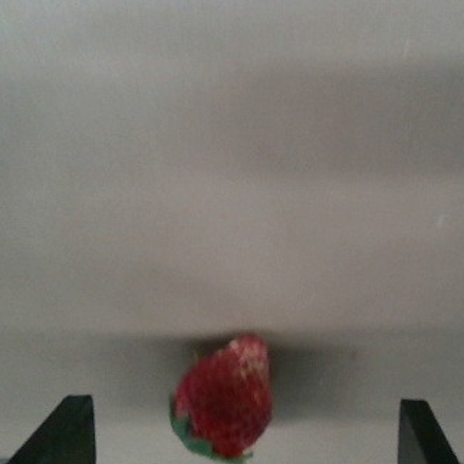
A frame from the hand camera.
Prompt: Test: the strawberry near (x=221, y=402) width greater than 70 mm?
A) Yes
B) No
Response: B

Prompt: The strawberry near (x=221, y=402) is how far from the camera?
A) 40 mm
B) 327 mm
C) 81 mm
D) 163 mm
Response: D

